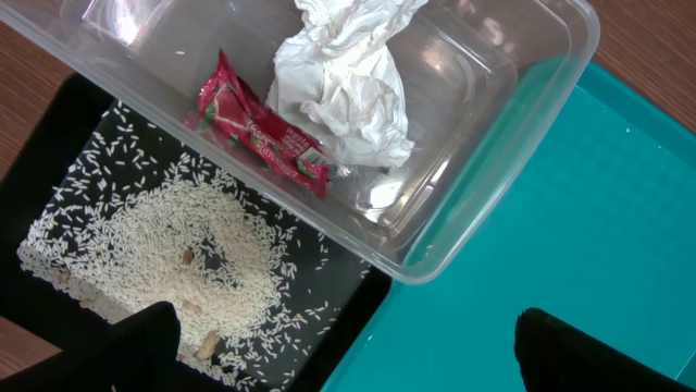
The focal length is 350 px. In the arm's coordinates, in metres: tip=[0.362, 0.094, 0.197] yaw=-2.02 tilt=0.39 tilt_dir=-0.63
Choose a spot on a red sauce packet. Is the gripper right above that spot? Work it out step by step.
Red sauce packet: at (231, 105)
Spot straight below the gripper: (333, 244)
Error right in the picture ≈ -0.072 m
Error up in the picture ≈ 0.087 m
Picture right, in the arm's axes = (cos(yaw), sin(yaw)) = (cos(-2.02), sin(-2.02)) = (-0.434, -0.901)
Picture up, in the arm's axes = (-sin(yaw), cos(yaw)) = (0.901, -0.434)
Move = error right × picture right + error up × picture up = -0.072 × (-0.434, -0.901) + 0.087 × (0.901, -0.434) = (0.110, 0.027) m
Target = tip + move = (0.362, 0.094) + (0.110, 0.027) = (0.472, 0.121) m
Length of the move = √(0.110² + 0.027²) = 0.113 m
Lined up (within 0.02 m)? 0.113 ≥ 0.02, so no
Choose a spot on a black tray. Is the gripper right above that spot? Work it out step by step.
Black tray: at (41, 309)
Spot straight below the gripper: (333, 244)
Error right in the picture ≈ -0.235 m
Error up in the picture ≈ -0.075 m
Picture right, in the arm's axes = (cos(yaw), sin(yaw)) = (cos(-2.02), sin(-2.02)) = (-0.434, -0.901)
Picture up, in the arm's axes = (-sin(yaw), cos(yaw)) = (0.901, -0.434)
Move = error right × picture right + error up × picture up = -0.235 × (-0.434, -0.901) + (-0.075) × (0.901, -0.434) = (0.034, 0.244) m
Target = tip + move = (0.362, 0.094) + (0.034, 0.244) = (0.396, 0.338) m
Length of the move = √(0.034² + 0.244²) = 0.246 m
Lined up (within 0.02 m)? 0.246 ≥ 0.02, so no
